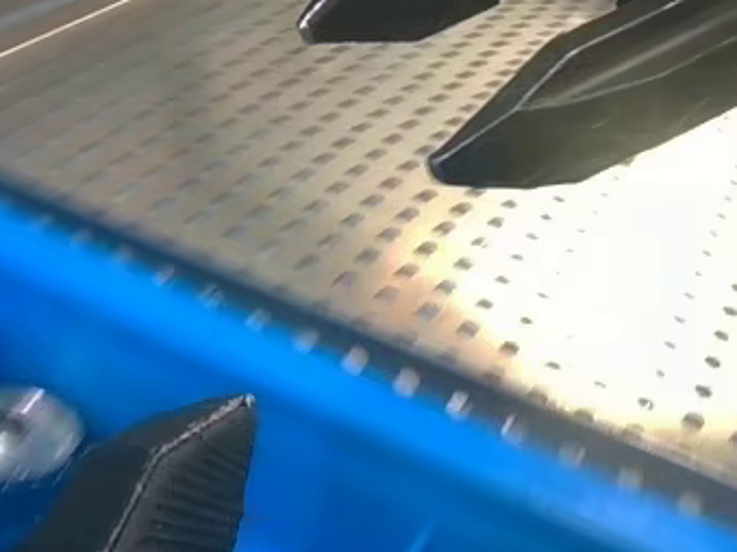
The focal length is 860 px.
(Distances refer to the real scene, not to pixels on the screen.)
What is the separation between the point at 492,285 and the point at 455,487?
0.133 metres

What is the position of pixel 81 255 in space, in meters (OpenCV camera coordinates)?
(-0.065, -0.004, 0.202)

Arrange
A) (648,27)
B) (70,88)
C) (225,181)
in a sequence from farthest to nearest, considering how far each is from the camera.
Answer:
1. (70,88)
2. (225,181)
3. (648,27)

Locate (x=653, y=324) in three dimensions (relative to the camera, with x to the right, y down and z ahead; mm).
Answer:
(95, 17, 279)

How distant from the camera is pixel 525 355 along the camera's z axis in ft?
0.862

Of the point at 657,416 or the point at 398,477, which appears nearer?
the point at 398,477

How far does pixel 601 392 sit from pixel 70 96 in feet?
0.824

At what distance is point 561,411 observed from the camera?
23.7cm

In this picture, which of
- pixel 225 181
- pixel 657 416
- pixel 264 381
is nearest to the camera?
pixel 264 381

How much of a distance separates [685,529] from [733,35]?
0.301ft

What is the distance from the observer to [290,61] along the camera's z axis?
0.413 metres

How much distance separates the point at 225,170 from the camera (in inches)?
13.15

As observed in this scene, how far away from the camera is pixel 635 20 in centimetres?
15.1

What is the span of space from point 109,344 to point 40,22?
0.271m

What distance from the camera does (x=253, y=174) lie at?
1.091ft

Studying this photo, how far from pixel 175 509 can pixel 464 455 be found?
9.3 centimetres

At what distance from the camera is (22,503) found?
7.46 inches

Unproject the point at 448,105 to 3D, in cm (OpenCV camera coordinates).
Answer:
(3.7, -7.6, 39.0)

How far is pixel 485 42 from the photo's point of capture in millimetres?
446

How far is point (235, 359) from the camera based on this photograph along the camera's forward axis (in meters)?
0.182

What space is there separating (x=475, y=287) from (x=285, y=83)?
158 mm

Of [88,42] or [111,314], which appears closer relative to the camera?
[111,314]

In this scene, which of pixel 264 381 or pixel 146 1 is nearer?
pixel 264 381
